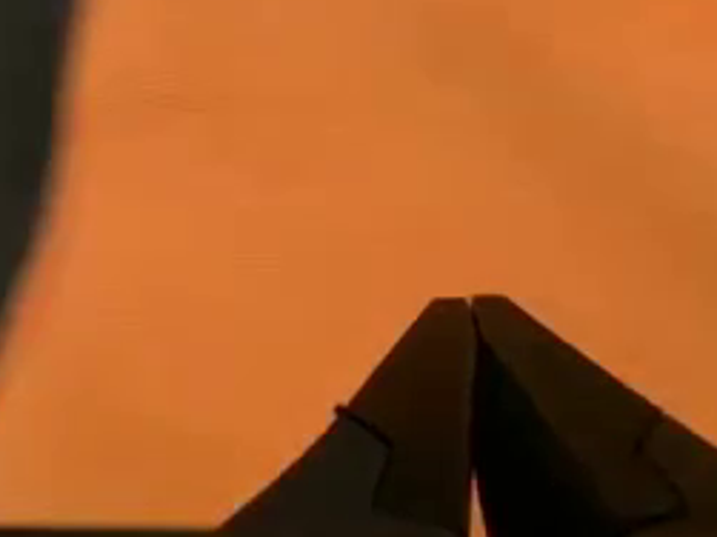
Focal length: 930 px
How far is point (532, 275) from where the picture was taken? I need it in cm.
It's roughly 15.8 cm from the lens.
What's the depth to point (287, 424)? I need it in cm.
Its depth is about 16.3 cm.
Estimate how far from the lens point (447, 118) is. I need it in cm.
It's about 17.3 cm away.
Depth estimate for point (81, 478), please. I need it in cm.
I'd estimate 17.3 cm.
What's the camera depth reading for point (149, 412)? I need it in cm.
I'd say 17.2 cm.
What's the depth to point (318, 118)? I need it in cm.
Its depth is about 18.2 cm.
